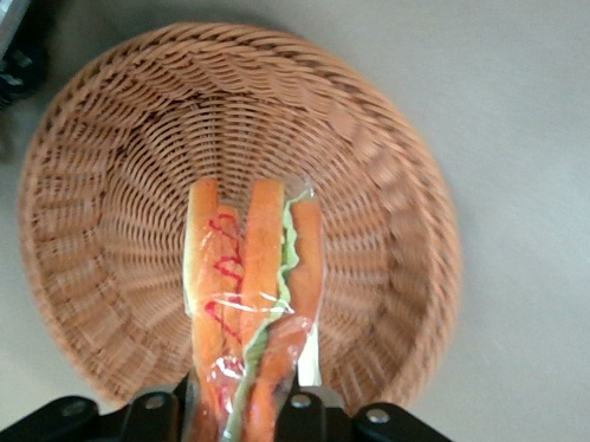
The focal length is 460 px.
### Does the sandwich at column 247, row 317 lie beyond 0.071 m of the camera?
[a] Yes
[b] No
a

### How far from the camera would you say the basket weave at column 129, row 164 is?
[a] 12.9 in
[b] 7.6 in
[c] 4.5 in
a

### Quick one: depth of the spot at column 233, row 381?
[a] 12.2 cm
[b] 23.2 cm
a

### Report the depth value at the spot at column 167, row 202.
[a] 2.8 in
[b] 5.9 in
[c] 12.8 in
c

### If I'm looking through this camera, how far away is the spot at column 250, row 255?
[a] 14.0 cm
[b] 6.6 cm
a

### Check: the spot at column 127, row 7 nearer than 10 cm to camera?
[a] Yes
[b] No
b

